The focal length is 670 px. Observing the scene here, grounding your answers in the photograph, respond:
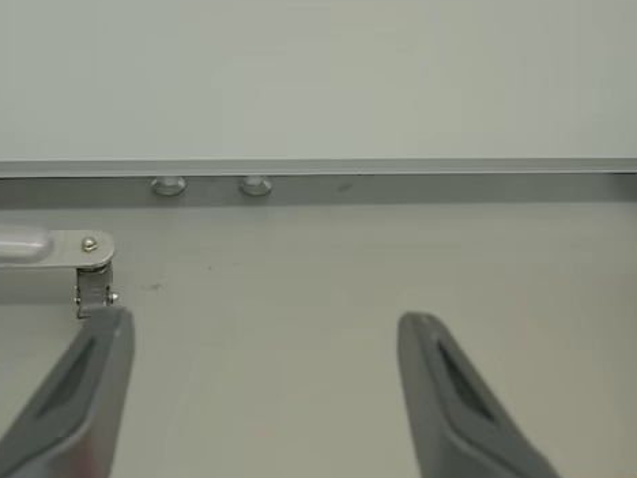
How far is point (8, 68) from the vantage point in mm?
553

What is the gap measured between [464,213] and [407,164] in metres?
0.10

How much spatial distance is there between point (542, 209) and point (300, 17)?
1.229ft

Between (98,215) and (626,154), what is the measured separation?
566 mm

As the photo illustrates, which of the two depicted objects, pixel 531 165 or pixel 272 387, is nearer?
pixel 272 387

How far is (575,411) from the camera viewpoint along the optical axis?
1.941ft

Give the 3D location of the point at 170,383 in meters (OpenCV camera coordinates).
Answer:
(-0.123, 0.122, 0.548)

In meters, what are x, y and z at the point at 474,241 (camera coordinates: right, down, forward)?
(0.165, 0.005, 0.738)

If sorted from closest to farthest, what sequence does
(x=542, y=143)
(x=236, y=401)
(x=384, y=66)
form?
(x=236, y=401) → (x=384, y=66) → (x=542, y=143)

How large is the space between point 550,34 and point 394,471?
1.356 ft

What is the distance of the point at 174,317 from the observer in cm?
60.0

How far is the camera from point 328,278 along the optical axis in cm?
66.6

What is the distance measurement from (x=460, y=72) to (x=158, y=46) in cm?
27.8

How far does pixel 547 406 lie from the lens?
1.940ft

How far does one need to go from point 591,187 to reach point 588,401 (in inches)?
12.67

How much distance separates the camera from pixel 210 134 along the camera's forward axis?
0.64 m

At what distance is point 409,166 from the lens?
2.351 feet

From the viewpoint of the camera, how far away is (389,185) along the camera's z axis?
78.7 centimetres

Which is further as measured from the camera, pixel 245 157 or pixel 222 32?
pixel 245 157

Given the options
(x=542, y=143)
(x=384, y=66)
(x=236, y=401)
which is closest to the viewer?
(x=236, y=401)

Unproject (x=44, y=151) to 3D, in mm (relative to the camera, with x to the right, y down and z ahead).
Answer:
(-256, -82, 614)

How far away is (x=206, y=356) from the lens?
575mm

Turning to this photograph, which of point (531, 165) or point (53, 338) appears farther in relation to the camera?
point (531, 165)
